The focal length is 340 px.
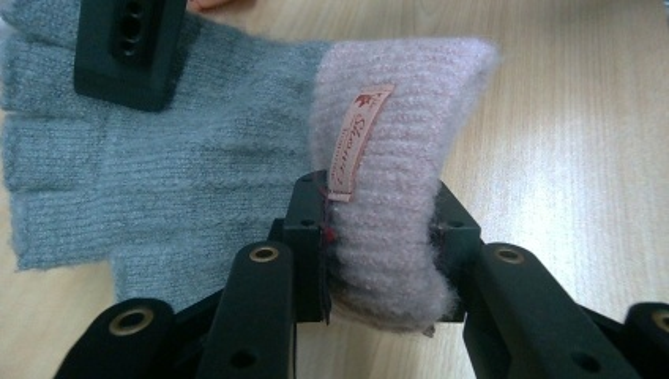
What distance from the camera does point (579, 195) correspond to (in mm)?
156

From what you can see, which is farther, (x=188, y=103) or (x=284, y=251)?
(x=188, y=103)

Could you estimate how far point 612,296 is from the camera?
13.8 cm

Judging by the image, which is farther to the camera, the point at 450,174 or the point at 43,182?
the point at 450,174

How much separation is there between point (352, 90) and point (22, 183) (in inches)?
4.30

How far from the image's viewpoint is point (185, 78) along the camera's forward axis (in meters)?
0.146

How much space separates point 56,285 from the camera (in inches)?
7.28

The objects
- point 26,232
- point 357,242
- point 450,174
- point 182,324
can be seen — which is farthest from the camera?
point 450,174

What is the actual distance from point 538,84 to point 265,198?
0.512ft

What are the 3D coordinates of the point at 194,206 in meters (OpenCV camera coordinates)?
(-0.054, 0.006, 0.131)

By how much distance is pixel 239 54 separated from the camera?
0.530ft

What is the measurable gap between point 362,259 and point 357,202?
0.046ft

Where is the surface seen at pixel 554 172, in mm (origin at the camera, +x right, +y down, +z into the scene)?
(105, -8, 162)

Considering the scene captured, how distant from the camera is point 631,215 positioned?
149 millimetres

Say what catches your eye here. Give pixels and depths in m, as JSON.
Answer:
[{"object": "small pink label", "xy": [358, 138], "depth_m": 0.090}]

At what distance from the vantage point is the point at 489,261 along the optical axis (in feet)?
0.232

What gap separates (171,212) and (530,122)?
0.571 ft

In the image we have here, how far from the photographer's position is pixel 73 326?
173 mm
